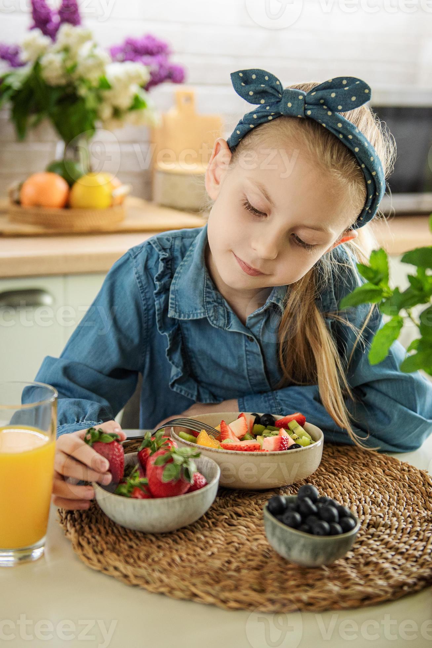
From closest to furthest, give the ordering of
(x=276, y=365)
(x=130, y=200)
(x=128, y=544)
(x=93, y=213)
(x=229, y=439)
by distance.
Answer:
(x=128, y=544)
(x=229, y=439)
(x=276, y=365)
(x=93, y=213)
(x=130, y=200)

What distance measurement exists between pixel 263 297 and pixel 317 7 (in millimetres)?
2019

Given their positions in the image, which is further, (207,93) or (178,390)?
(207,93)

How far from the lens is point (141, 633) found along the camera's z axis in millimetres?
585

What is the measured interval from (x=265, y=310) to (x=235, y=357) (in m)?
0.10

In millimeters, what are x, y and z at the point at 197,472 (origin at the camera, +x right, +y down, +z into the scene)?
(-21, 166, 722)

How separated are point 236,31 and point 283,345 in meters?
1.91

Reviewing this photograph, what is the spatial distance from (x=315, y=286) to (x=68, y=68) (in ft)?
4.48

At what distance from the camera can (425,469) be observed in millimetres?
945

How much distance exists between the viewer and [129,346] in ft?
3.67

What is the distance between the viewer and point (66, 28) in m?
2.09

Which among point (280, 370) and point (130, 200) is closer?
point (280, 370)

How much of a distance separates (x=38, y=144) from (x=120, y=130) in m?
0.31

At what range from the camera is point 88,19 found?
2400 millimetres

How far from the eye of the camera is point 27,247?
1.85m

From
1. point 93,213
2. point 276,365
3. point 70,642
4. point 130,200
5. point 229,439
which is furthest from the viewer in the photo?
point 130,200

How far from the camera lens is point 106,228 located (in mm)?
2062

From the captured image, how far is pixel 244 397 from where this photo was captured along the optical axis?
110 centimetres

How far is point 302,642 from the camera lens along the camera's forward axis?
59cm

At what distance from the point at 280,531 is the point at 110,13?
2.28 meters

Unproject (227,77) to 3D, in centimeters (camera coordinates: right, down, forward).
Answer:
(5, -100, 263)

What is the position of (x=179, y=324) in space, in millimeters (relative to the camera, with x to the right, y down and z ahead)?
(-64, 0, 1135)

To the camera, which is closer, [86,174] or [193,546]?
[193,546]
